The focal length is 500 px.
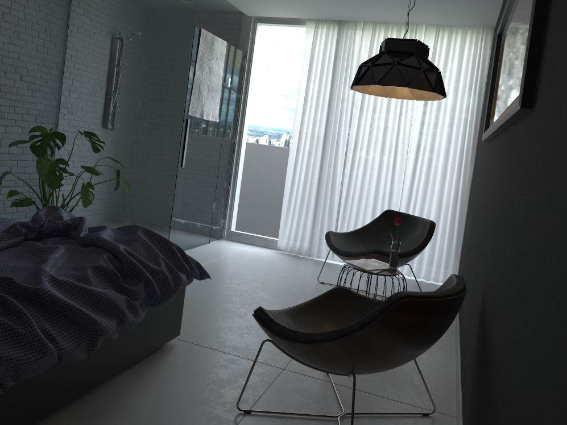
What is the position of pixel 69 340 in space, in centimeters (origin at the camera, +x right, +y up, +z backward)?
(-74, -44, -178)

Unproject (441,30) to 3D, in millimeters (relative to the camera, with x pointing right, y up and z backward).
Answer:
(1541, 1772, -4761)

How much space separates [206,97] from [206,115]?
0.18 meters

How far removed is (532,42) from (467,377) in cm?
150

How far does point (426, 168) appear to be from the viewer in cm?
489

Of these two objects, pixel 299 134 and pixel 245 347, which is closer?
pixel 245 347

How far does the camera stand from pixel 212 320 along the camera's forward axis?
322 cm

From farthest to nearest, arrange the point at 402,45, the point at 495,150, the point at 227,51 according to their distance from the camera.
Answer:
the point at 227,51
the point at 402,45
the point at 495,150

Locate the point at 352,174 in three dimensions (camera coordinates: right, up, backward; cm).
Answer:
(71, 39, -513)

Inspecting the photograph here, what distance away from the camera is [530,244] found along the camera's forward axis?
3.69 feet

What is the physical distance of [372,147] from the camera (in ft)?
16.6

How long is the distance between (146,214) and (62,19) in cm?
207

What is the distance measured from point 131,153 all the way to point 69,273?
285 cm

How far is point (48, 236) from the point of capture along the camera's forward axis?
2567 millimetres

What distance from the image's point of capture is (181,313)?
9.21 ft

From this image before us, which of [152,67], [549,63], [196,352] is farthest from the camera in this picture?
[152,67]

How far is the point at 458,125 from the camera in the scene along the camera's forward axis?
477 centimetres

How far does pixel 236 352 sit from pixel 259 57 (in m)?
3.66

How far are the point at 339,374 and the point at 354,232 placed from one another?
2481 millimetres

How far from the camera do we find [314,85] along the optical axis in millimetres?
5184

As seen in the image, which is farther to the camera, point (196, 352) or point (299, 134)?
point (299, 134)

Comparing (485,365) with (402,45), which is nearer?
(485,365)

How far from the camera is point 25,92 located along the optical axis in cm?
447
